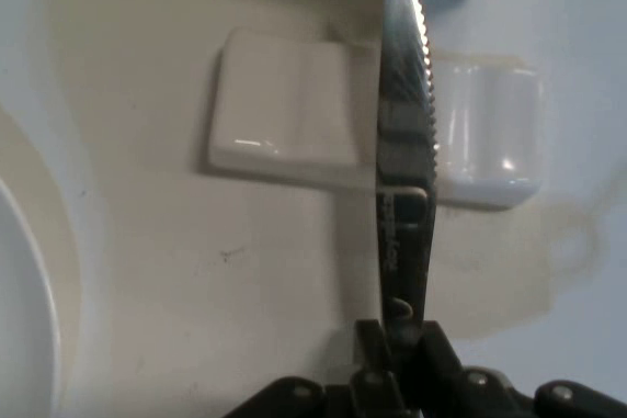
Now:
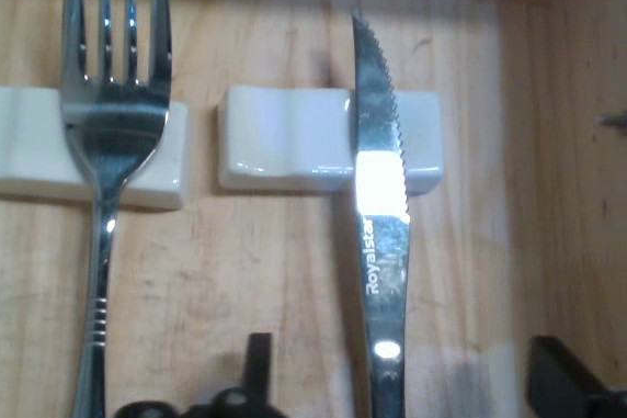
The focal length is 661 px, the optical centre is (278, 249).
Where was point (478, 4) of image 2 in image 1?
out of view
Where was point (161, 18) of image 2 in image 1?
out of view
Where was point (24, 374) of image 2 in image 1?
out of view
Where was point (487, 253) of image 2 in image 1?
out of view
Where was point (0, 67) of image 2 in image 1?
out of view
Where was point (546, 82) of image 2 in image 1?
out of view
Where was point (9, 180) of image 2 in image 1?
out of view
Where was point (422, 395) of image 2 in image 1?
out of view
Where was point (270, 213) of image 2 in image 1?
out of view
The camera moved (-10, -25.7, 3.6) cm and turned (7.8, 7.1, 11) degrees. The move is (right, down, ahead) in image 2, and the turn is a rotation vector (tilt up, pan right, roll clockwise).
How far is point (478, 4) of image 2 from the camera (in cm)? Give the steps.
In image 1: out of view, so can't triangulate
Depth ≈ 26.0 cm
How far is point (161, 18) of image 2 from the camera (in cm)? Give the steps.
In image 1: out of view, so can't triangulate
Depth ≈ 22.1 cm
